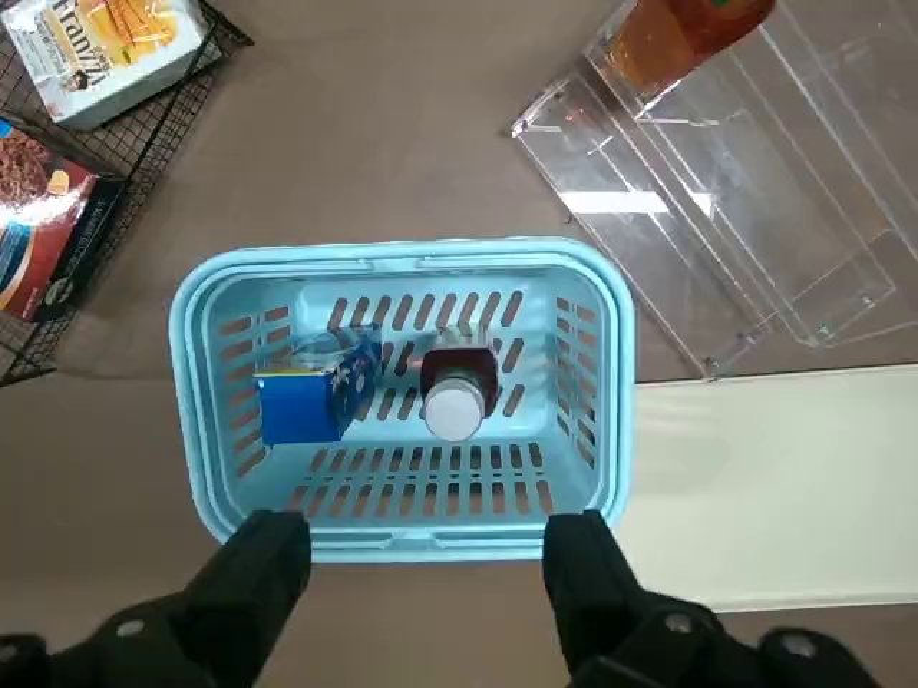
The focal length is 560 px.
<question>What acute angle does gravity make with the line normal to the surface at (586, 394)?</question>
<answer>85 deg</answer>
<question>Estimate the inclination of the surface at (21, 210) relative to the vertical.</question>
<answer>88 deg</answer>
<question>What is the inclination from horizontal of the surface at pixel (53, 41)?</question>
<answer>6 deg</answer>
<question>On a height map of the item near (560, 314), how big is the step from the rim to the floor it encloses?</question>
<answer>17.9 cm</answer>
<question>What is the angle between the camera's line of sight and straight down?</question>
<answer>11 deg</answer>
